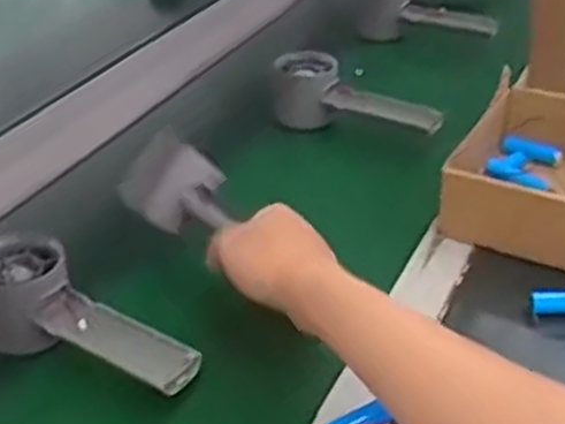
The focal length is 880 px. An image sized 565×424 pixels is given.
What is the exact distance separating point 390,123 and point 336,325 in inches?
13.64

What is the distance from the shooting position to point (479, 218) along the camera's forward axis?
614 millimetres

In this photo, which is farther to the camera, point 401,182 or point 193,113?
point 193,113

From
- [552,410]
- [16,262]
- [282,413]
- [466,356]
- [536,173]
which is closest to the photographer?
[552,410]

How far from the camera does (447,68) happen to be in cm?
89.4

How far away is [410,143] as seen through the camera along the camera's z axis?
2.415ft

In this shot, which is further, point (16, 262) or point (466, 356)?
point (16, 262)

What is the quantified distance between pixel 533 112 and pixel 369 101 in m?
0.140

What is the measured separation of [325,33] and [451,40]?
0.455ft

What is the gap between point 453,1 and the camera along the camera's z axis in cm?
97.8

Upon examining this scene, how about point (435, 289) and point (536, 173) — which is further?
point (536, 173)

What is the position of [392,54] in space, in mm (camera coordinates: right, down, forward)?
(116, -165, 922)

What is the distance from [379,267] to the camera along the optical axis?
789 mm

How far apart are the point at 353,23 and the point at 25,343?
1.809 feet

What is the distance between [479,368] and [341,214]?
0.441 m

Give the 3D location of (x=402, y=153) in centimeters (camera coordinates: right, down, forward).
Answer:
(10.2, -4.9, 74.2)

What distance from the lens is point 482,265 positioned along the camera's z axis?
0.604m

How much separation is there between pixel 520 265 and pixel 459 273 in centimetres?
4.2

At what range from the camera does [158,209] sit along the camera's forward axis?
591 mm

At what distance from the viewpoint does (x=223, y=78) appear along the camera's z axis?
3.111 ft

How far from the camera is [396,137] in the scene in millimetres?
741

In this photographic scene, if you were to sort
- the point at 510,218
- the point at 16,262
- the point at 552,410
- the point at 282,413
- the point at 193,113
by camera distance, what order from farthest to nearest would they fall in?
the point at 193,113
the point at 510,218
the point at 16,262
the point at 282,413
the point at 552,410

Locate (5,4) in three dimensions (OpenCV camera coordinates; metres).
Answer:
(-0.377, -0.283, 1.213)
